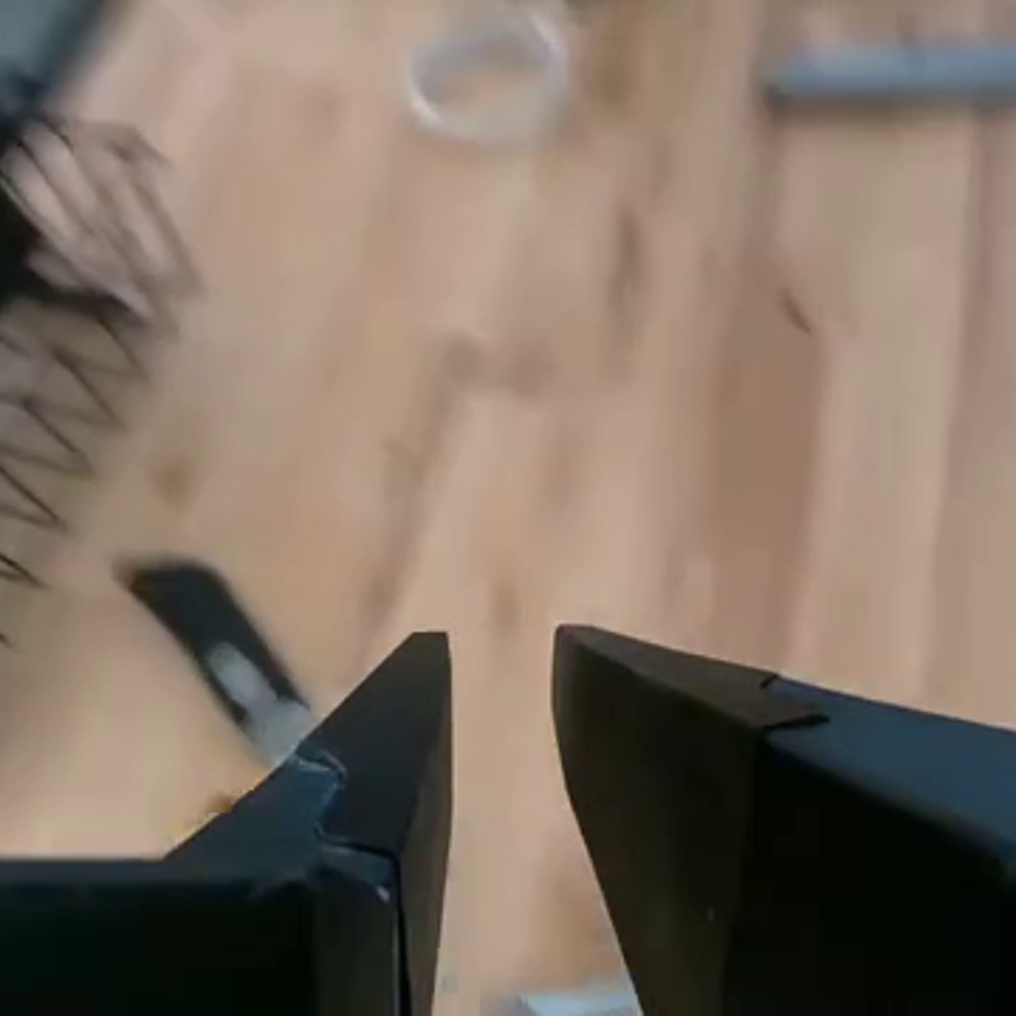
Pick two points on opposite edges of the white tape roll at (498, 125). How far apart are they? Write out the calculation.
True size ≈ 9.8 cm
Edge pixels: (407, 76), (568, 76)
Size in pixels = 568 − 407 = 161 px
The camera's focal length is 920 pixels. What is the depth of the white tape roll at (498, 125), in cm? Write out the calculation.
Distance from the camera = focal length × true size ÷ size in pixels = 920 × 9.8 ÷ 161 = 56.0 cm
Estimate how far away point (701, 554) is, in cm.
40.4
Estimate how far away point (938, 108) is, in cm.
48.5
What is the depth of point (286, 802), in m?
0.06
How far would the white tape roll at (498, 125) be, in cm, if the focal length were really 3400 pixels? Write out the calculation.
Distance from the camera = focal length × true size ÷ size in pixels = 3400 × 9.8 ÷ 161 = 207.0 cm
